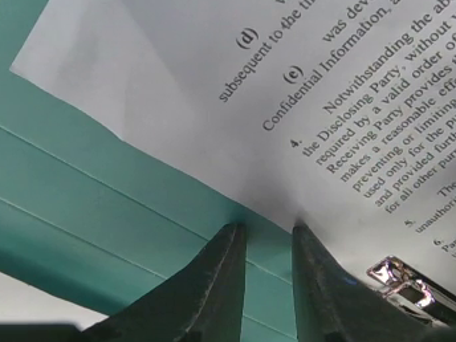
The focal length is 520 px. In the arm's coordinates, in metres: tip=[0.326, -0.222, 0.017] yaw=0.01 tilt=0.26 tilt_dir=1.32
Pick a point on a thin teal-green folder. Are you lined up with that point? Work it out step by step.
Thin teal-green folder: pixel (19, 184)
Where the gripper would land: (266, 233)
Error right in the picture ≈ -0.065 m
Error up in the picture ≈ 0.020 m
Picture right, in the arm's axes = (cos(yaw), sin(yaw)) = (cos(0.01), sin(0.01)) = (1.000, 0.010)
Picture up, in the arm's axes = (-sin(yaw), cos(yaw)) = (-0.010, 1.000)
Move = error right × picture right + error up × picture up = -0.065 × (1.000, 0.010) + 0.020 × (-0.010, 1.000) = (-0.065, 0.019) m
Goal = tip + move = (0.326, -0.222) + (-0.065, 0.019) = (0.261, -0.203) m
Length of the move = √((-0.065)² + 0.019²) = 0.068 m
Lined up (within 0.02 m)? 0.068 ≥ 0.02, so no
